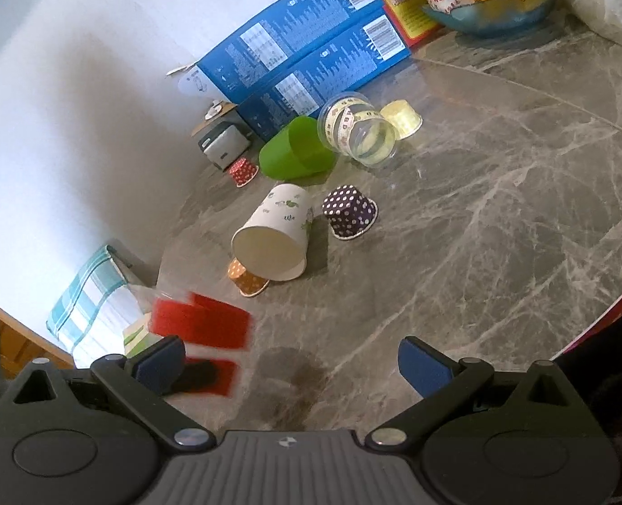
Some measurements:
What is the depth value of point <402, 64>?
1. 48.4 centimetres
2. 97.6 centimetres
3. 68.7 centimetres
1

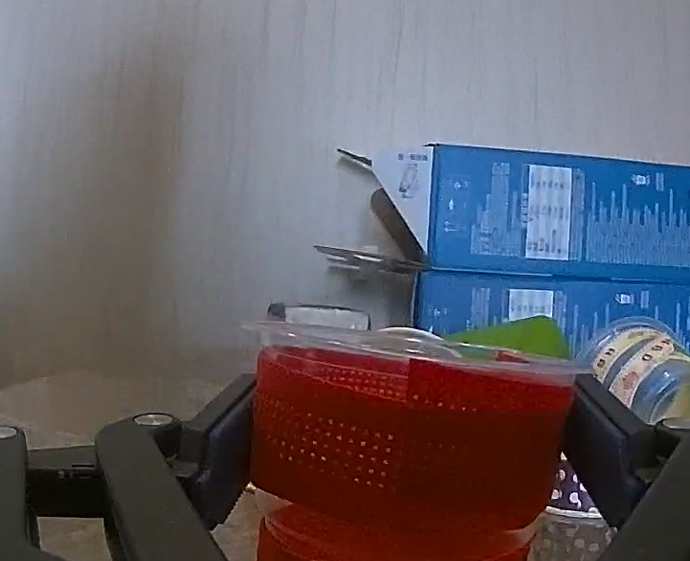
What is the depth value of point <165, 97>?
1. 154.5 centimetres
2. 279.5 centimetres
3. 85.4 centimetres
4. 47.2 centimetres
3

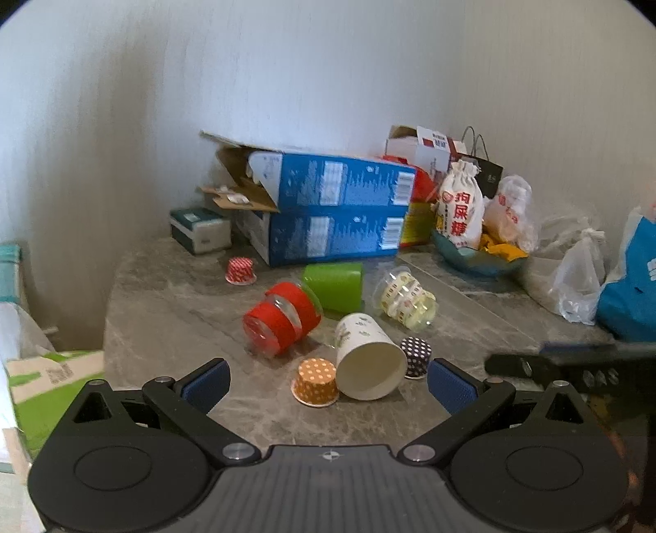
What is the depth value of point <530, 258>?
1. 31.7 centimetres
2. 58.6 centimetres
2

